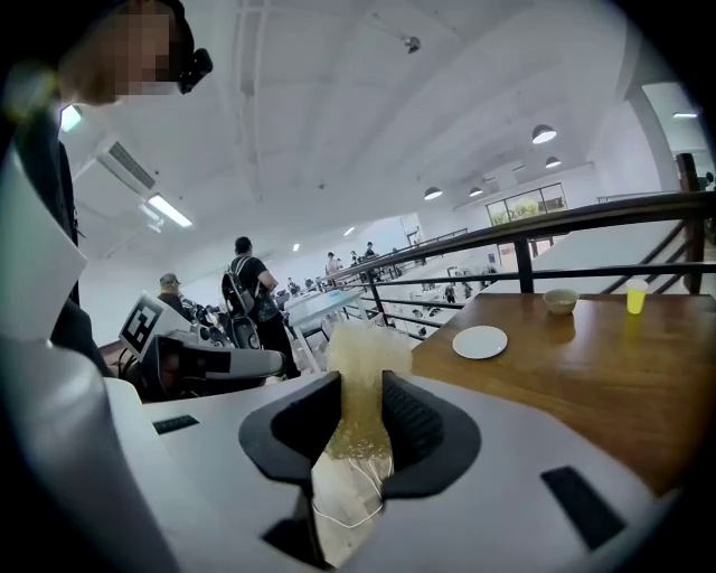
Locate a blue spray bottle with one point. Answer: not visible
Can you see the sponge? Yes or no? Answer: yes
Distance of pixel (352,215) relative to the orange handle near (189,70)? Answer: not in the image
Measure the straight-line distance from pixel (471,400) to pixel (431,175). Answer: 6.16 m
